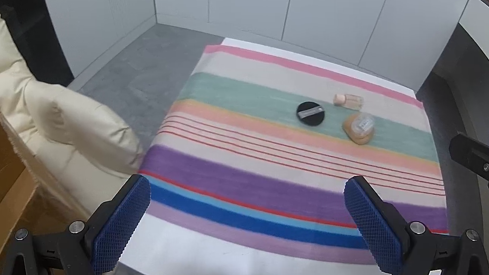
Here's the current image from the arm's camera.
Ignore everything else; how wide is the black round compact in centimeters? No need to be exact. Just the number.

5

Work out how far the striped cloth is from the camera's viewpoint. (Unit: centimeters) No need to be exact. Just the number.

35

Estimate the true distance between the striped cloth at column 232, row 165 and the black round compact at column 309, row 112. (Unit: centimeters) No need to be exact. Just the number.

17

